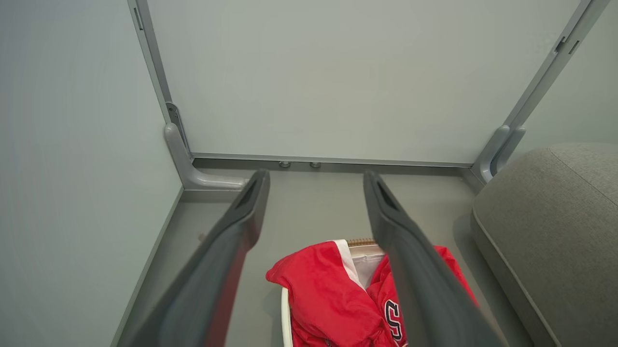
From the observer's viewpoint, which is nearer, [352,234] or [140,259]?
[140,259]

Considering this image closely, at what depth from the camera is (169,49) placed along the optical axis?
500 mm

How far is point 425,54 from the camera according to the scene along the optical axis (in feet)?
1.810

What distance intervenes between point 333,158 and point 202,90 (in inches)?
16.18

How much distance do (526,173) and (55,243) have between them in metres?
0.761

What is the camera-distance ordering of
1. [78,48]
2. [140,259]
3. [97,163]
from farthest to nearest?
[140,259]
[97,163]
[78,48]

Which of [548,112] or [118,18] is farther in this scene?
[548,112]

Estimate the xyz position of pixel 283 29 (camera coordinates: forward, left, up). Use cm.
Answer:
(49.4, 5.5, 29.2)

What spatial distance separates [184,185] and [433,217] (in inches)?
27.46

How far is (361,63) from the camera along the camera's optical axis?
0.554 metres

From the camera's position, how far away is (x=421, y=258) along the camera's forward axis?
6.7 cm

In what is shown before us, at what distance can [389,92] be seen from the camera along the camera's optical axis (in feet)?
1.997

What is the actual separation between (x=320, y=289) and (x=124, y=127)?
1.332ft

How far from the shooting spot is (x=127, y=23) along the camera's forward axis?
34.9 centimetres

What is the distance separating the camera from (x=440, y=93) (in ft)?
2.042

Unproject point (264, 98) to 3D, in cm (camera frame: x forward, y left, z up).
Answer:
(59.1, 11.2, 17.1)

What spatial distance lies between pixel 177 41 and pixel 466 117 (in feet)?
2.532

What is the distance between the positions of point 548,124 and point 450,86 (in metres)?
0.409

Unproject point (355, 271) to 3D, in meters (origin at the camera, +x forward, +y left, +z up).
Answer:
(0.438, -0.086, -0.197)

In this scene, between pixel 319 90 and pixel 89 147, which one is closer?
pixel 89 147

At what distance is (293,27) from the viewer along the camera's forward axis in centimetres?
49.3

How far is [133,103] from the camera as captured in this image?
1.252ft

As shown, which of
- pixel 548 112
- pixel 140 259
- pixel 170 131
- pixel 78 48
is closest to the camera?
pixel 78 48
